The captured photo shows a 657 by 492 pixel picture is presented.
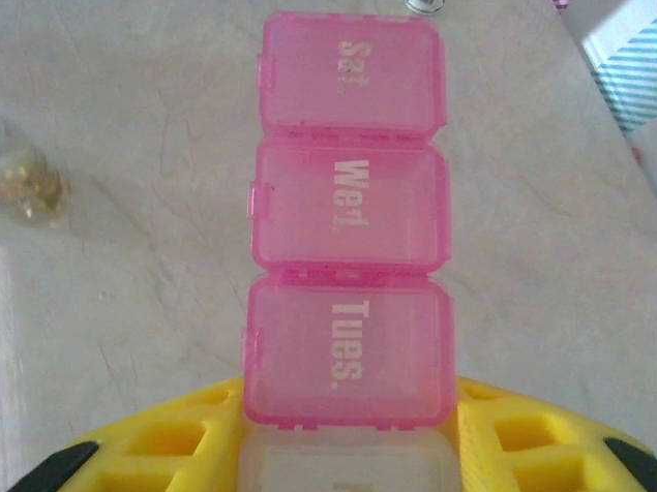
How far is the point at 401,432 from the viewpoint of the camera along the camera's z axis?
0.231 ft

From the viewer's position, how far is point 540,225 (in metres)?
0.391

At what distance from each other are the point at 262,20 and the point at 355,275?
1.305 ft

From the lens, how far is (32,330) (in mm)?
273

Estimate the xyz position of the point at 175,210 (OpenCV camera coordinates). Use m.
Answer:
(-0.121, -0.028, 0.320)

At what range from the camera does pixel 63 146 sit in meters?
0.316

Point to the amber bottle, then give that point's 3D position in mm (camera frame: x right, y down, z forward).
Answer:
(24, 184), at (-194, -39, 255)

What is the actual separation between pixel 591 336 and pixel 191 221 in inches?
14.24

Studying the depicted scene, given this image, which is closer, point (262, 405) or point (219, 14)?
point (262, 405)

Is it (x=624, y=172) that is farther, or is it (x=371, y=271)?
(x=624, y=172)

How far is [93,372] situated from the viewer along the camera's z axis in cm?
27.3

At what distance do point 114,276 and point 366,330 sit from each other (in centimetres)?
27.6

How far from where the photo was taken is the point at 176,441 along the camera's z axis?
6.6cm

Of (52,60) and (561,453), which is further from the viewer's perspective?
(52,60)

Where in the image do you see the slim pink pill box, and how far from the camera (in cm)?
[347,255], 7.5 cm

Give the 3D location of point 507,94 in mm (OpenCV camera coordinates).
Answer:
(191, -162, 434)

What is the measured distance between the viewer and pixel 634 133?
449 mm

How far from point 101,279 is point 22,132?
0.448 feet

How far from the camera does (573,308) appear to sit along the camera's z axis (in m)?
0.370
